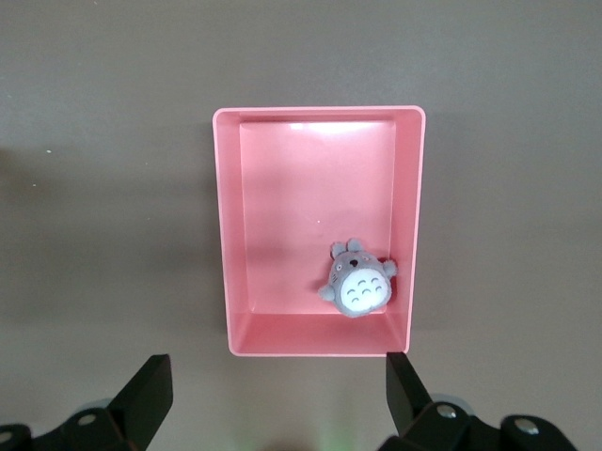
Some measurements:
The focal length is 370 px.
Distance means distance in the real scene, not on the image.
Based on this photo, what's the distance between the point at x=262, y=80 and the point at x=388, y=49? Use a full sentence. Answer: The point at x=262, y=80 and the point at x=388, y=49 sit about 17 cm from each other.
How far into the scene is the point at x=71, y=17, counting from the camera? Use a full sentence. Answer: In this image, the depth of the point at x=71, y=17 is roughly 48 cm.
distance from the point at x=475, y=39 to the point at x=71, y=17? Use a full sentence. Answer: The distance of the point at x=475, y=39 from the point at x=71, y=17 is about 53 cm.
